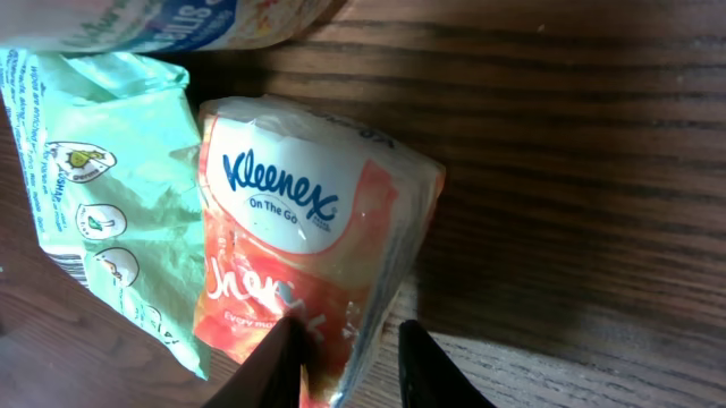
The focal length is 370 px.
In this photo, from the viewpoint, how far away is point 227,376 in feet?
0.528

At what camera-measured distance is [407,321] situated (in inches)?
3.54

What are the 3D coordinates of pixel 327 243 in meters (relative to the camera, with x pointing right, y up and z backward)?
(-0.006, -0.008, -0.073)

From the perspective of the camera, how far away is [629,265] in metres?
0.074

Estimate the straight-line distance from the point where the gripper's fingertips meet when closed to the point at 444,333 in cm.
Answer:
2.4

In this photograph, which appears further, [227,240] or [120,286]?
[120,286]

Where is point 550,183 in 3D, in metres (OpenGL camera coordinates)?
(0.039, 0.004, -0.076)

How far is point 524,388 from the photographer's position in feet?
0.312

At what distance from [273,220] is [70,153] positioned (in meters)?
0.052

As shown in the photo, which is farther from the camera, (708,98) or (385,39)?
(385,39)

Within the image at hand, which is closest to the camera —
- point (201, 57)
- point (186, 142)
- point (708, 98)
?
point (708, 98)

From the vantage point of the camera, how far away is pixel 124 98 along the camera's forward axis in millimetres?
76

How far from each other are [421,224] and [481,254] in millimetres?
22

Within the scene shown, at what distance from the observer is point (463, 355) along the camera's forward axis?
0.100 m

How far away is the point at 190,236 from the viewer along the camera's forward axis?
102mm

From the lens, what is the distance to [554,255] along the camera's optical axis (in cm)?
8.0

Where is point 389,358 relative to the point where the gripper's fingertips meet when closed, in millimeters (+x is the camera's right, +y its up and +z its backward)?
(9, -13, -18)

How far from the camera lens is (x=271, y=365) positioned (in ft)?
0.224

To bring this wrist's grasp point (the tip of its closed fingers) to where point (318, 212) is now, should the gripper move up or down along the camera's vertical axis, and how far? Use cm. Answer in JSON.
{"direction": "up", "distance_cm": 3.3}

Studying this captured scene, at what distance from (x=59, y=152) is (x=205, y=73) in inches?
1.70

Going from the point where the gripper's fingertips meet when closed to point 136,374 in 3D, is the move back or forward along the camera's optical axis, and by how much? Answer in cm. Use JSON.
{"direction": "forward", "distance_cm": 11.2}

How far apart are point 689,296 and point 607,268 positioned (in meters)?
0.014

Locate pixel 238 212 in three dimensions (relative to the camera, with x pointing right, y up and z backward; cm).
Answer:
(-2.6, -0.2, -8.0)

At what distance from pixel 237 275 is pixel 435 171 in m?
0.051

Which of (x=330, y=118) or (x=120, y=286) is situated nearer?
(x=330, y=118)

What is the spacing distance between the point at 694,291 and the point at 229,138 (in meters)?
0.097

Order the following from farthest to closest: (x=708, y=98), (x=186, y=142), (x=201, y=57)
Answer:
1. (x=201, y=57)
2. (x=186, y=142)
3. (x=708, y=98)
